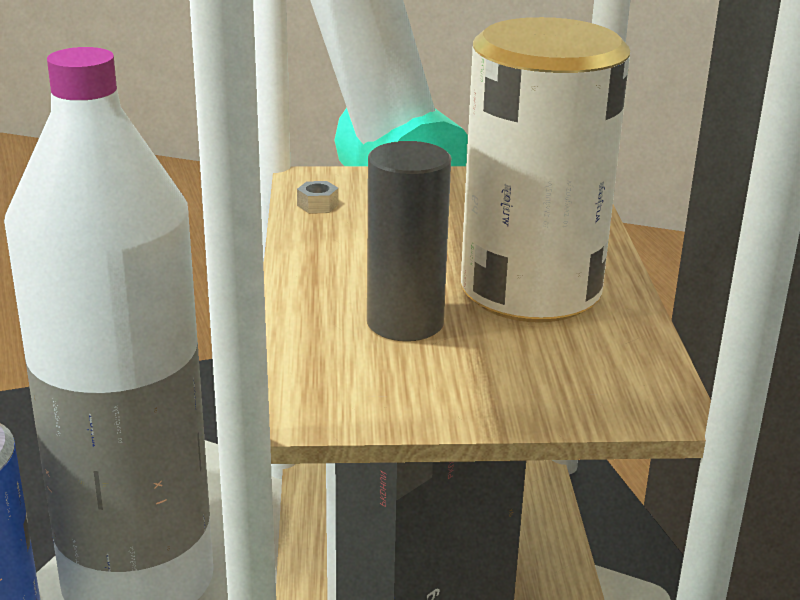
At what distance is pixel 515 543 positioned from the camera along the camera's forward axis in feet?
2.02

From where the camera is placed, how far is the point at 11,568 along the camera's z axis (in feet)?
2.05

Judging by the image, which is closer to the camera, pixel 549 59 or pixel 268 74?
pixel 549 59

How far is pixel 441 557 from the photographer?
56.5 cm

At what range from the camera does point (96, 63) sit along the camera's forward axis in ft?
1.79

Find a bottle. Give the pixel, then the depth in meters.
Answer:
(111, 346), 0.581 meters

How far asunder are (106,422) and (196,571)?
0.12 meters

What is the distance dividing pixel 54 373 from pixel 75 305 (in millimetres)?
44

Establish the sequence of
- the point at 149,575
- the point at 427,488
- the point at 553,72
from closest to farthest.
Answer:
the point at 553,72, the point at 427,488, the point at 149,575

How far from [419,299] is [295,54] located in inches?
99.32

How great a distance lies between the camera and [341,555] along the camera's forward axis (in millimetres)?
564

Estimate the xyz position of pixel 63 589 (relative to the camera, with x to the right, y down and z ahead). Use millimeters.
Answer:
(-190, 163, 679)

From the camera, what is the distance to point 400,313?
515mm

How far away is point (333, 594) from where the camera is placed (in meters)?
0.65

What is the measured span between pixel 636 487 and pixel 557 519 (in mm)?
1294

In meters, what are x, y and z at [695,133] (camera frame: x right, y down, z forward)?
(0.673, -0.379, 2.740)

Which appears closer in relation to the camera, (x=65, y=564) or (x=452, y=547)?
(x=452, y=547)

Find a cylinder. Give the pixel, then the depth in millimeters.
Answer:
(407, 239), 498 millimeters

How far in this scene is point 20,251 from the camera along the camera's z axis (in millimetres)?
567
